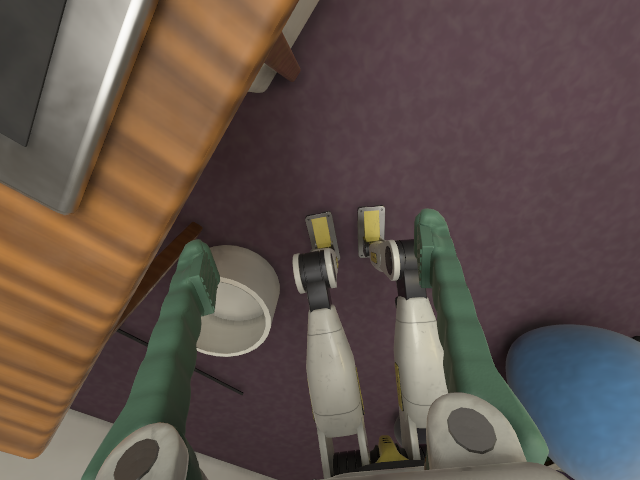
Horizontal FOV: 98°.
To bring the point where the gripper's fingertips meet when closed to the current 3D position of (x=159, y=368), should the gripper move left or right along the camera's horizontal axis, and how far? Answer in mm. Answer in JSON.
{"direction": "left", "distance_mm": 48}

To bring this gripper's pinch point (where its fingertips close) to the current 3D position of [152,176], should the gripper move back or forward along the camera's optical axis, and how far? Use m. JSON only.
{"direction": "forward", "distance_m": 0.071}

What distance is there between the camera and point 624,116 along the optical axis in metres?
0.954

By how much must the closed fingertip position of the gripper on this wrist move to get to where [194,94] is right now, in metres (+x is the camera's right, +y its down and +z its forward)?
(-0.095, -0.119, 0.042)

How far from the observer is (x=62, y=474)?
143.2cm

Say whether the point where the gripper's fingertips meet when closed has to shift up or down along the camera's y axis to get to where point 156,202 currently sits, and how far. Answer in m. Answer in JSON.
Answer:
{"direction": "up", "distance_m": 0.039}

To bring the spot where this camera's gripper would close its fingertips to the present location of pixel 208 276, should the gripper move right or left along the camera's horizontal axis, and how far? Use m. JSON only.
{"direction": "left", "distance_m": 0.058}

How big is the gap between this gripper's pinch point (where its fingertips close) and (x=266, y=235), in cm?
98.8

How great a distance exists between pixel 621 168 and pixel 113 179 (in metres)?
1.544

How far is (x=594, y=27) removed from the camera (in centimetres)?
84.0

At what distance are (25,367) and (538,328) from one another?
171.6 centimetres

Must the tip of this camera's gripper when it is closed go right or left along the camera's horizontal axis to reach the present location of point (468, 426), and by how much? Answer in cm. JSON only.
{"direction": "right", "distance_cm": 3.7}

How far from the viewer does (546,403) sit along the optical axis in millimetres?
1071

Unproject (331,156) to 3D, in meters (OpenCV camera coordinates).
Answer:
(0.042, -0.301, 1.001)

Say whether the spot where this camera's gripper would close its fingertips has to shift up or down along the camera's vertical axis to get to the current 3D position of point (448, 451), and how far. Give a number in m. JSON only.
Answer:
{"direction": "down", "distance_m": 0.040}

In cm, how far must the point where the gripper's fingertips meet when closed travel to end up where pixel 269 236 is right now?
98.7

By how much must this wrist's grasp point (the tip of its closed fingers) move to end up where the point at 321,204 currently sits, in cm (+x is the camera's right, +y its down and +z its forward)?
(1.0, -14.3, 90.6)

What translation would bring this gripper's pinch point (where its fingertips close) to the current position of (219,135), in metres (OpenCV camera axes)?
(-0.084, -0.096, 0.067)

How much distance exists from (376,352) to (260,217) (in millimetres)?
934

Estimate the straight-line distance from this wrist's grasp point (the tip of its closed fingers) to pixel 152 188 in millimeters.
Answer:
174
